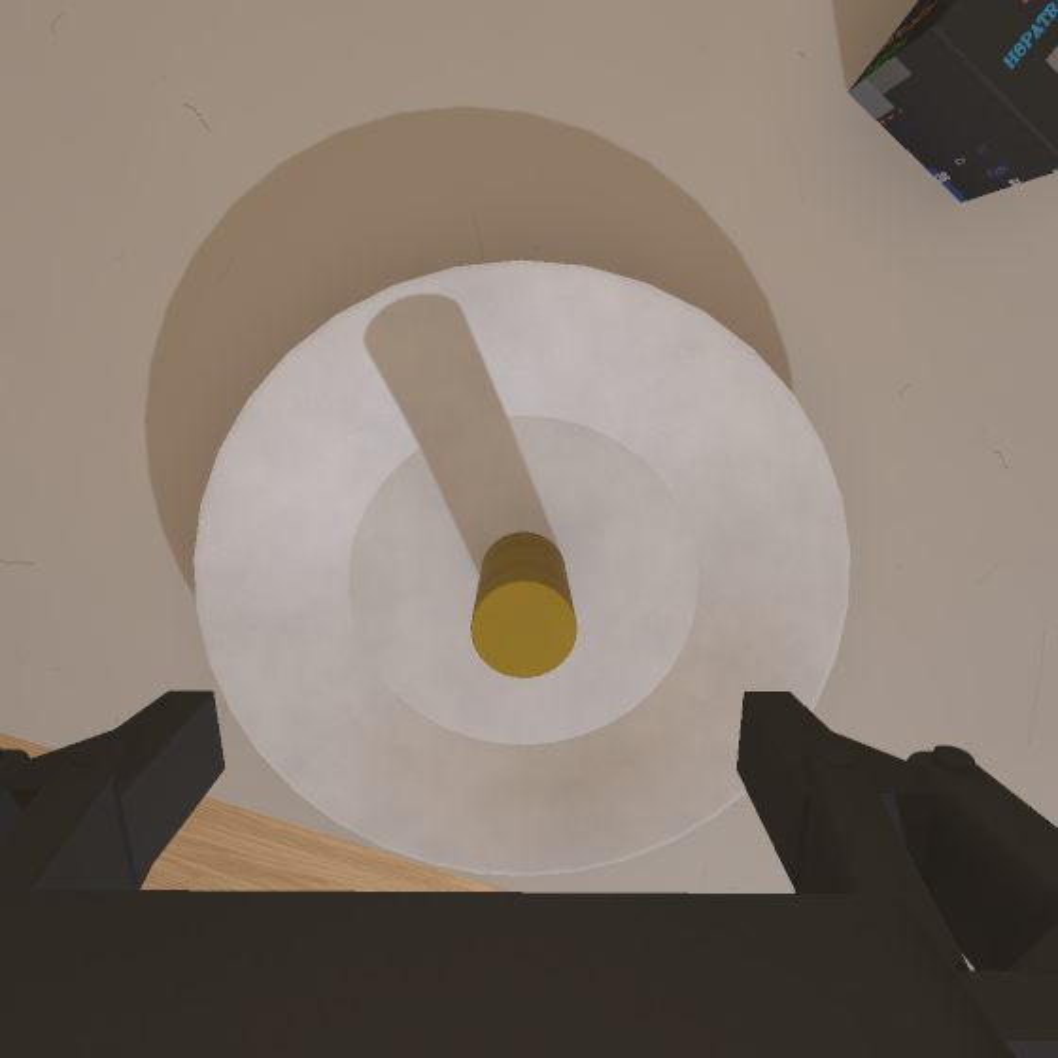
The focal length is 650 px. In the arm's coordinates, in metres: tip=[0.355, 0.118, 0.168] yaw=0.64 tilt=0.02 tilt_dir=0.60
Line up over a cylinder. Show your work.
Cylinder: pixel (524, 607)
Where the gripper would land: (503, 506)
Gap right in the image ≈ 0.008 m
Gap up in the image ≈ -0.020 m
Image right, in the arm's axes = (cos(yaw), sin(yaw)) = (cos(0.64), sin(0.64)) = (0.802, 0.597)
Image up, in the arm's axes = (-sin(yaw), cos(yaw)) = (-0.597, 0.802)
Move = gap right * image right + gap up * image up = 0.008 * (0.802, 0.597) + (-0.020) * (-0.597, 0.802) = (0.018, -0.011) m
Target = tip + move = (0.355, 0.118) + (0.018, -0.011) = (0.373, 0.107) m
Distance to move = sqrt(0.018^2 + (-0.011)^2) = 0.021 m
Lined up to begin with (within 0.02 m)? 0.021 >= 0.02, so no
